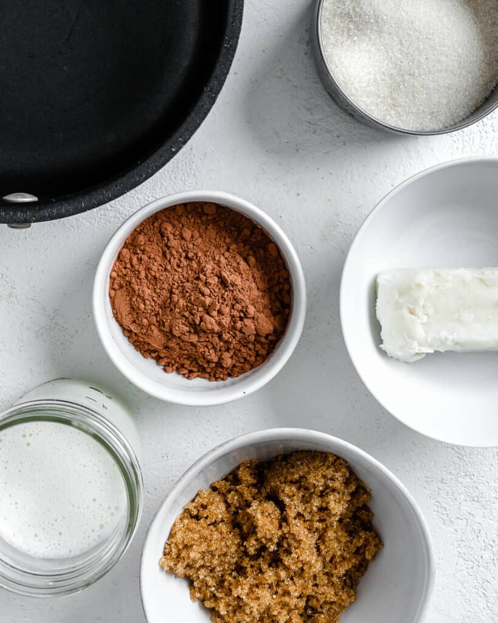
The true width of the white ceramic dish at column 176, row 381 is 3.7 in.
